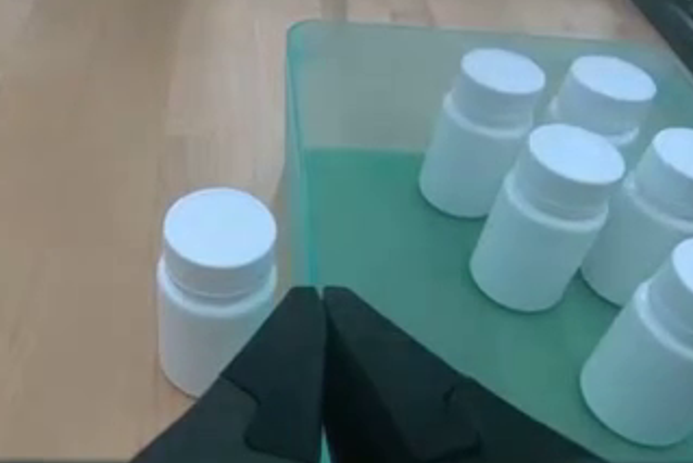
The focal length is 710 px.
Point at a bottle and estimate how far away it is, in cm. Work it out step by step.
Pixel: (548, 211)
Edges: (502, 305), (587, 134)
Size in the image = √((587 − 502)² + (305 − 134)²) = 191 px
Real size ≈ 7.5 cm
Distance from the camera = focal length × real size / size in the image = 710 × 7.5 / 191 = 27.9 cm
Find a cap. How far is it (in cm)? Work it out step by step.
Pixel: (220, 222)
Edges: (164, 242), (274, 242)
Size in the image = 274 − 164 = 110 px
Real size ≈ 3.4 cm
Distance from the camera = focal length × real size / size in the image = 710 × 3.4 / 110 = 21.9 cm
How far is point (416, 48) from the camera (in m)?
0.329
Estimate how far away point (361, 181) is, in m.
0.345
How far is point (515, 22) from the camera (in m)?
0.480
